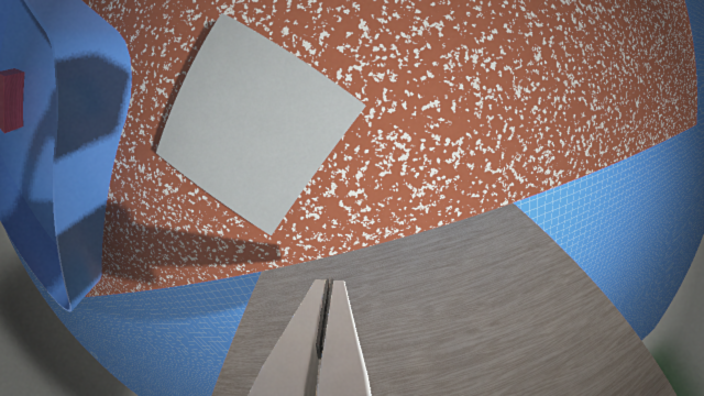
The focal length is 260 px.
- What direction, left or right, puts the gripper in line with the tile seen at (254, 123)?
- left
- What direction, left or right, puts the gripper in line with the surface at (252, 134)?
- left
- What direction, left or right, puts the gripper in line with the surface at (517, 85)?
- right
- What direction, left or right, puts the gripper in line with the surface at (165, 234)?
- left
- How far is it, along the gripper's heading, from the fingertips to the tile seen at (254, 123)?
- ~1.4 centimetres
